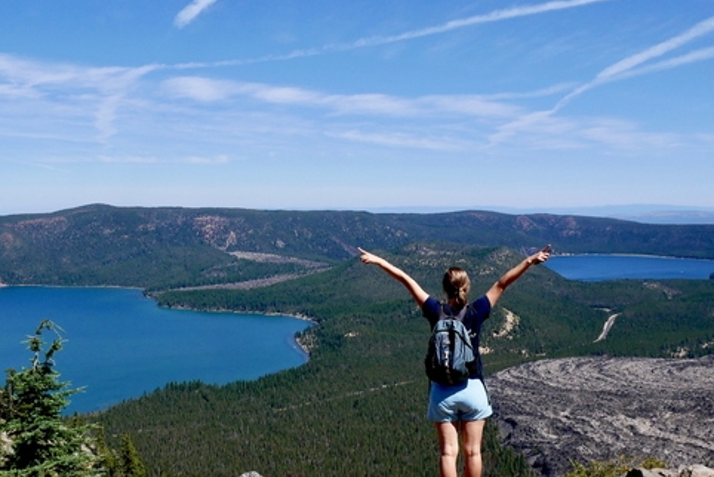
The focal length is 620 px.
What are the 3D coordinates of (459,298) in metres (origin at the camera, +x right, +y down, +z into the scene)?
(1.73, 1.00, 10.84)

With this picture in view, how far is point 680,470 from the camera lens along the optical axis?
1457cm

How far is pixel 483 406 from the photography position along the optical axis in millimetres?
11309

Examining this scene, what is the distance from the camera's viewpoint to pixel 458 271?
11.1 meters

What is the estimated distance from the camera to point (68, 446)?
2169cm

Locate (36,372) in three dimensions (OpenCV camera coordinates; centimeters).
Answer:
(-1155, 479, 2198)

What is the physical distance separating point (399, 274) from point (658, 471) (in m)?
7.74

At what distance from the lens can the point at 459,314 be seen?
10.8 m

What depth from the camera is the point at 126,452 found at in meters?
52.9

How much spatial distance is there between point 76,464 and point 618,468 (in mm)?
21906

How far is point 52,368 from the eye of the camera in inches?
902

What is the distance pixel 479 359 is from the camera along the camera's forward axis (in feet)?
36.9

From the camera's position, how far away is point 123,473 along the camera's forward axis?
52.1 metres

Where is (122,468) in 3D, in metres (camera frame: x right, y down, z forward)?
(-20.02, 19.46, 52.94)

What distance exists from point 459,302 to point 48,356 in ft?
58.9
